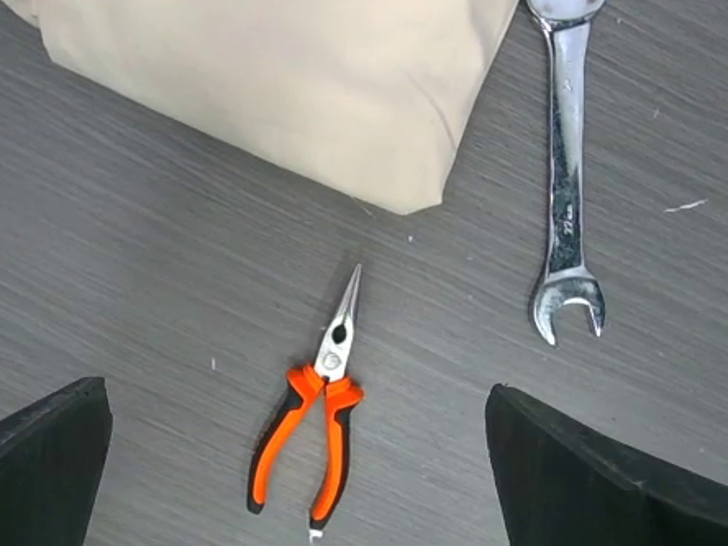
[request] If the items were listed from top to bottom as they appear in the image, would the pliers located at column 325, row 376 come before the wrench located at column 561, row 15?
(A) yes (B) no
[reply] B
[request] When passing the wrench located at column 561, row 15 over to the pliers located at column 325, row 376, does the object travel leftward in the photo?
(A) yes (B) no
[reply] A
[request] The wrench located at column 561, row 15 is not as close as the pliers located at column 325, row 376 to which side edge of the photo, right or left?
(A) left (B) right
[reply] A
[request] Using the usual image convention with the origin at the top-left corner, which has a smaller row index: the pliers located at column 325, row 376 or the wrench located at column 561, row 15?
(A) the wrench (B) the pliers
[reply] A
